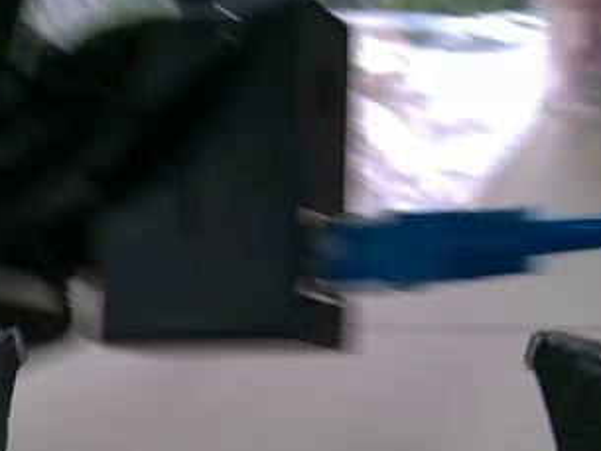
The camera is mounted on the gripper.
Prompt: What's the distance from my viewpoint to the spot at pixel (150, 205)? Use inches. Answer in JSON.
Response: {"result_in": 5.6}

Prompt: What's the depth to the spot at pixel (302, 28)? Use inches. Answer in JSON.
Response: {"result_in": 5.7}

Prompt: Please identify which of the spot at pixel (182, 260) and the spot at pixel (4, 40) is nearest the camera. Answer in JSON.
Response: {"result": "spot at pixel (182, 260)"}

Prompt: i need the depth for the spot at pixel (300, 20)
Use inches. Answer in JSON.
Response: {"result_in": 5.8}

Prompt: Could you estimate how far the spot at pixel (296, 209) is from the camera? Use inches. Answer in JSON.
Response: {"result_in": 5.4}

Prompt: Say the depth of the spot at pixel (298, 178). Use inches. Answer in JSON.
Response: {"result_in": 5.5}

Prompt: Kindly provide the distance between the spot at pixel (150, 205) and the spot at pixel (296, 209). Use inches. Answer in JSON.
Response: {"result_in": 1.1}

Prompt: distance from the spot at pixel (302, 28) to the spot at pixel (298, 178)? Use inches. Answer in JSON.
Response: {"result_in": 1.1}

